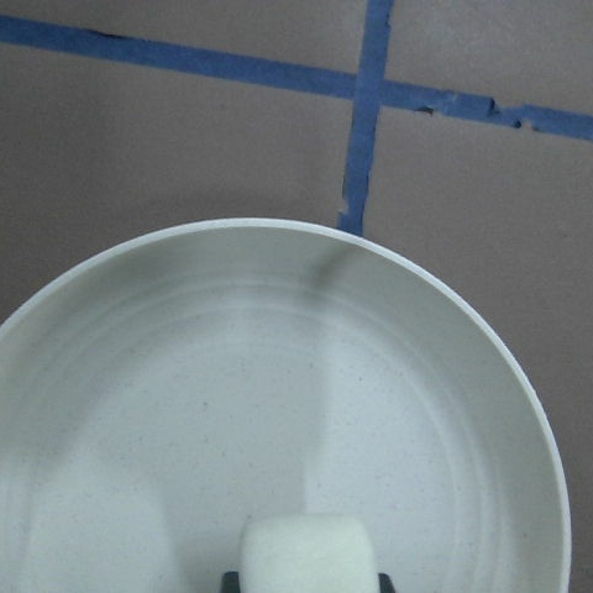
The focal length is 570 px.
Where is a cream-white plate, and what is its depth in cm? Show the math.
Pixel: (218, 376)
Opposite edges: (239, 220), (239, 536)
Apparent span = 536 − 220 = 316 px
Real span ≈ 10.6 cm
Distance from the camera = focal length × real span / apparent span = 570 × 10.6 / 316 = 19.1 cm
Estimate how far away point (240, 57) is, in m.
0.208
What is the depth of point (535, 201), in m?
0.214
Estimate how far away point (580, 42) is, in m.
0.218
